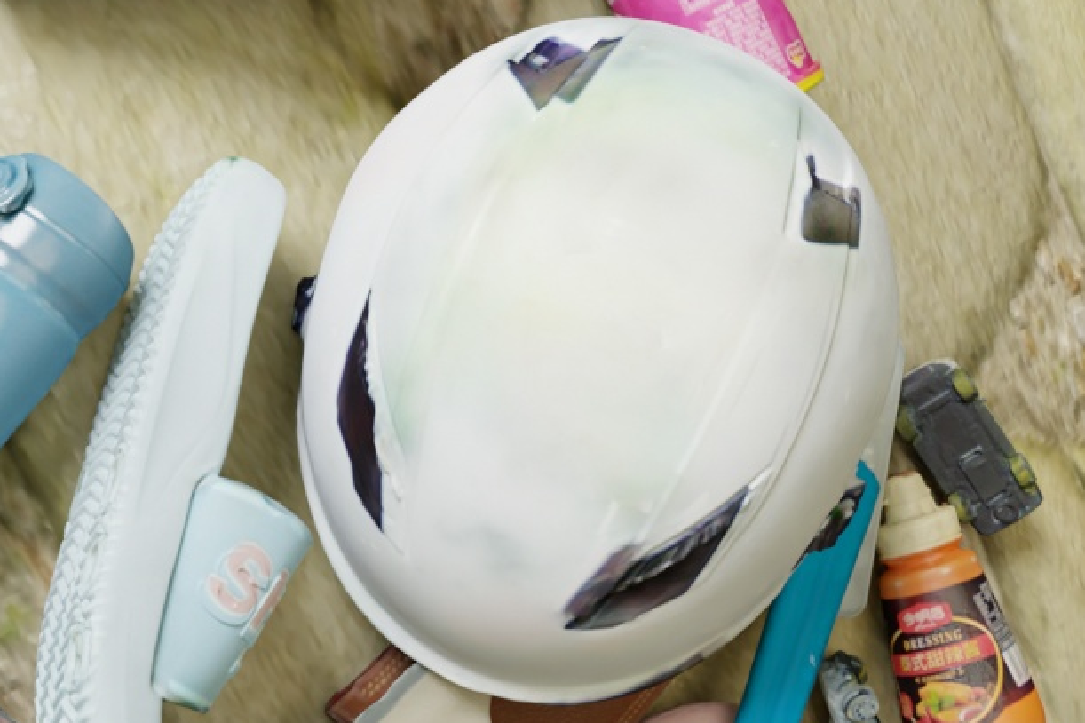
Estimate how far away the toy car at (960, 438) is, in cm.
78.0
